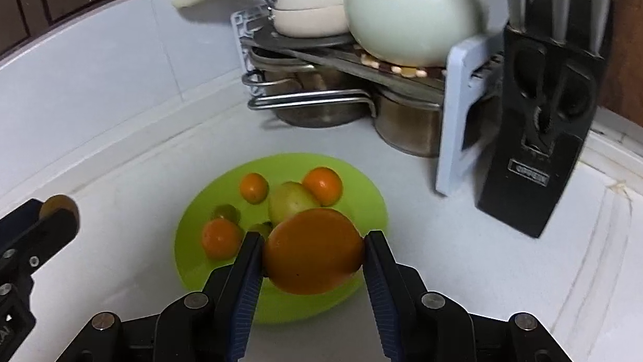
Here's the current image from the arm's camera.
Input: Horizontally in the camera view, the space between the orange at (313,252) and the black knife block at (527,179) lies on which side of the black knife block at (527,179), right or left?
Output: Left
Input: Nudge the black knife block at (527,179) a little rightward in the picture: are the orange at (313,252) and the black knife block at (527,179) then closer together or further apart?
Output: Further apart
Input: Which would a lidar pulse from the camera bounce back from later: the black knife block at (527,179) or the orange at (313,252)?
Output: The black knife block
